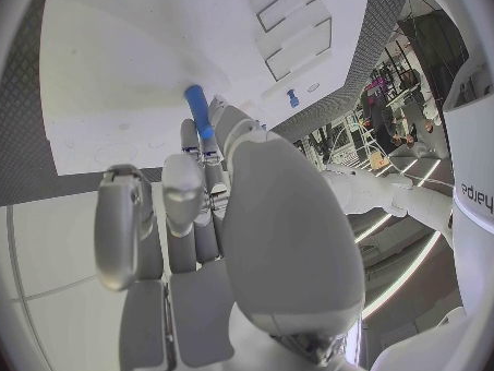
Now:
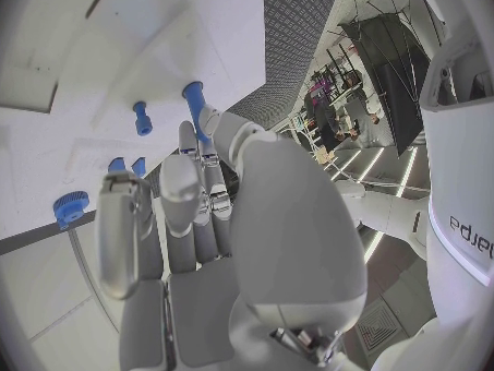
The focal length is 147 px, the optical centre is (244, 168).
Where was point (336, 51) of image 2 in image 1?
[393, 48]
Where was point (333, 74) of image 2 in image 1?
[390, 72]
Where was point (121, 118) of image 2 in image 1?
[279, 95]
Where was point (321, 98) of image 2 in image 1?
[377, 97]
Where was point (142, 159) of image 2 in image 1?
[264, 126]
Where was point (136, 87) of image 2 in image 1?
[296, 81]
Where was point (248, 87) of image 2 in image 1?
[334, 88]
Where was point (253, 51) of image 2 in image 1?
[344, 68]
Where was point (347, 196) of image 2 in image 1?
[397, 185]
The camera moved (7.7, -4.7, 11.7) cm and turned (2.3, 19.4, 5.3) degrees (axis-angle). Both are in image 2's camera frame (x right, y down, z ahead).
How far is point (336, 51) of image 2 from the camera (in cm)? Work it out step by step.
In image 1: (393, 48)
Lens distortion: too large to triangulate
Depth by eye ≈ 181.6 cm
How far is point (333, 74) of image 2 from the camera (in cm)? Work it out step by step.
In image 1: (390, 72)
Lens distortion: too large to triangulate
Depth by eye ≈ 191.6 cm
